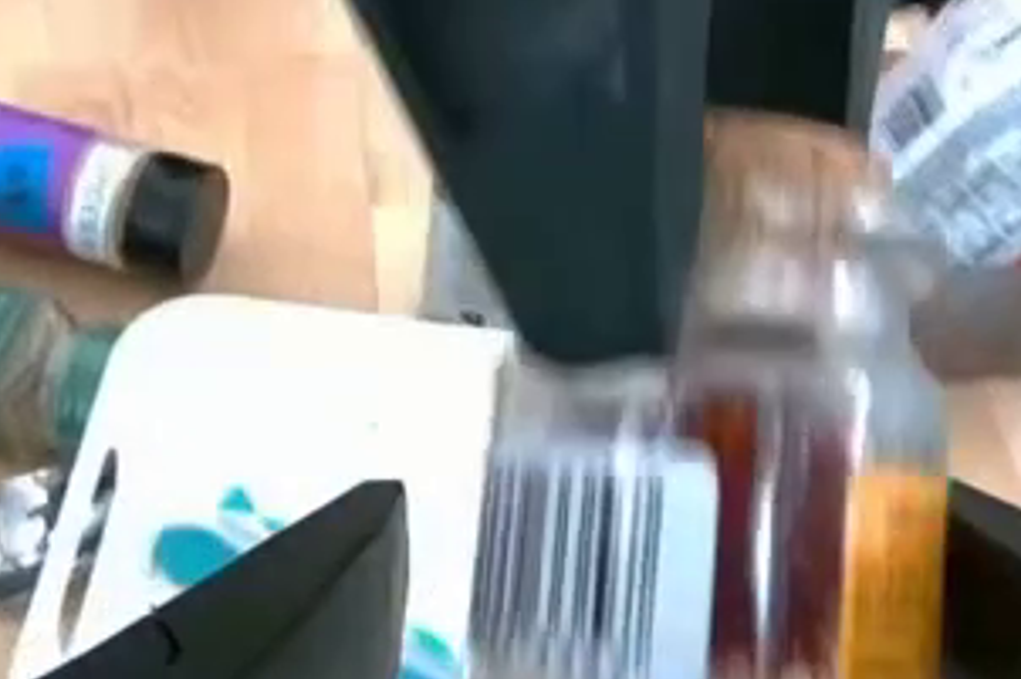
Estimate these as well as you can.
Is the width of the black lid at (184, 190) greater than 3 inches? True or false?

False

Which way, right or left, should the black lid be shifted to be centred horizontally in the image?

Right

